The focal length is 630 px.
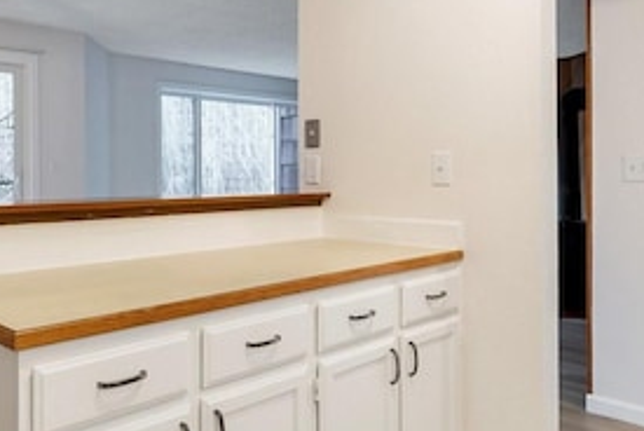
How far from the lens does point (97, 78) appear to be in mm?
5921

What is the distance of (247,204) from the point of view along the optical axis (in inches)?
89.3

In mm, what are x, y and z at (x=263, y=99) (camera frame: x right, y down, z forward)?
(-800, -1535, 8087)

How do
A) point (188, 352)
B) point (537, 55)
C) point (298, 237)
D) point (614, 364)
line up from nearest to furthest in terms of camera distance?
point (188, 352), point (537, 55), point (298, 237), point (614, 364)

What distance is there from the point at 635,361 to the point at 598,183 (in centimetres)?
83

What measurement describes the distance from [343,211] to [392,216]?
0.23m

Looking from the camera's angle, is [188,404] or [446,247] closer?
[188,404]

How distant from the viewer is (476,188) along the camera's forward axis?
2165 mm

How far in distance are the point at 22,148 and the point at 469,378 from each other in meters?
4.28

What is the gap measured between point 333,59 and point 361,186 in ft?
1.71

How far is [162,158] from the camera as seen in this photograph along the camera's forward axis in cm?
697

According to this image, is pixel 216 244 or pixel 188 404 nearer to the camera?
pixel 188 404

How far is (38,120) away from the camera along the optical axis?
5.10 metres

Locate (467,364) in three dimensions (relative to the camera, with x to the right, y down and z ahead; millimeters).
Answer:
(478, 496, 2245)

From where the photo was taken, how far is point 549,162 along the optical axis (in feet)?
6.82

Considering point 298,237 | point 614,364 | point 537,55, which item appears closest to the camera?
point 537,55

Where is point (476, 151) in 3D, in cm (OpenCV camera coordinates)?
(50, -22, 215)

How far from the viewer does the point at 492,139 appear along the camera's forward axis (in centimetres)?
211

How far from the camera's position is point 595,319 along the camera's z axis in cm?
321

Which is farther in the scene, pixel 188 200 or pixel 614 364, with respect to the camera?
pixel 614 364

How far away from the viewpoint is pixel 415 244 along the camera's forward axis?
7.54 feet

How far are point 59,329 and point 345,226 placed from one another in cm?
152

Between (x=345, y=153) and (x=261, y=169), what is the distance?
594 cm
